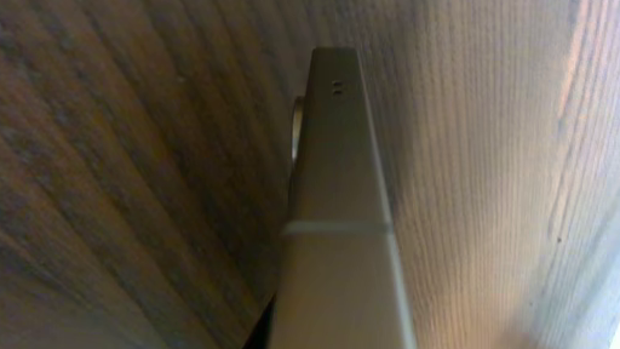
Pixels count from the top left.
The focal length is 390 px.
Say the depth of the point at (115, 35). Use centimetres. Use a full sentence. From the lens, the point at (115, 35) is about 6.5 cm away.
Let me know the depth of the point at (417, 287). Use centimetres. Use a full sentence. The distance between the lens and the point at (417, 287) is 16.5 cm.
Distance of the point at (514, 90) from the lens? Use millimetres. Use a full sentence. The point at (514, 90) appears at a camera distance of 149 mm.
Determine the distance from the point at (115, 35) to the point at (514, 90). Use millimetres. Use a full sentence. The straight-line distance between the point at (115, 35) and the point at (514, 90) is 141 mm.
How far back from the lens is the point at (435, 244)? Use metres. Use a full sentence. The point at (435, 244) appears at a camera distance of 0.159 m.
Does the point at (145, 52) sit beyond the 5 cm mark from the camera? Yes
